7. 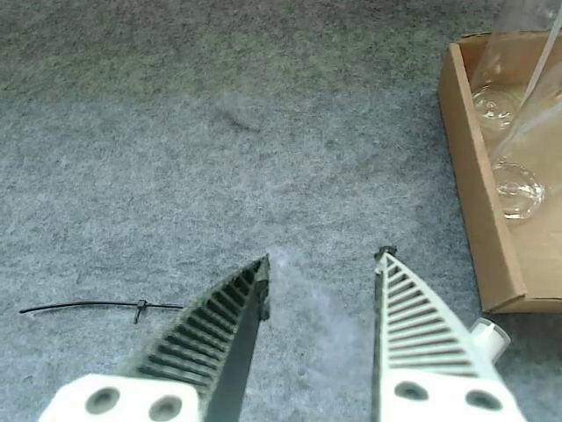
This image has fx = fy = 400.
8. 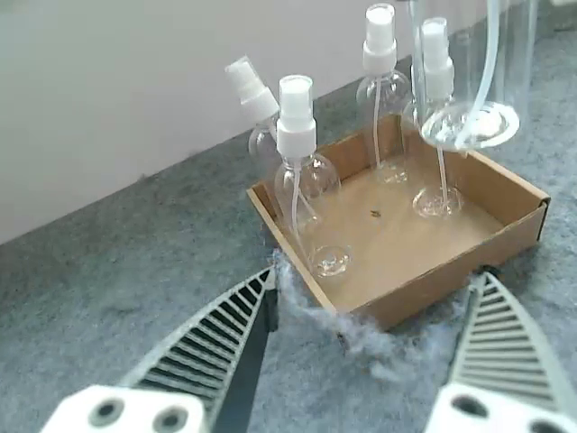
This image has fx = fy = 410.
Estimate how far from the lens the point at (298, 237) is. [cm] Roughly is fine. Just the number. 29
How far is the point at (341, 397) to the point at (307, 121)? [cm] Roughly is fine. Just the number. 16
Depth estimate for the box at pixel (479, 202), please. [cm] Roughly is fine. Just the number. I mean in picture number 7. 20
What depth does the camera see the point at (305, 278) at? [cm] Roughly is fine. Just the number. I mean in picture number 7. 23
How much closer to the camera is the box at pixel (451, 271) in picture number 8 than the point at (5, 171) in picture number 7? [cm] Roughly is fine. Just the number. 4
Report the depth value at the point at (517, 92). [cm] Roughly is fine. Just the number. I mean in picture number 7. 26
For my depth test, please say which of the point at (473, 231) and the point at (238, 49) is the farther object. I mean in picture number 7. point at (238, 49)
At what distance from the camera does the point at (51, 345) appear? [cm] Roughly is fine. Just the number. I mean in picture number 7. 23
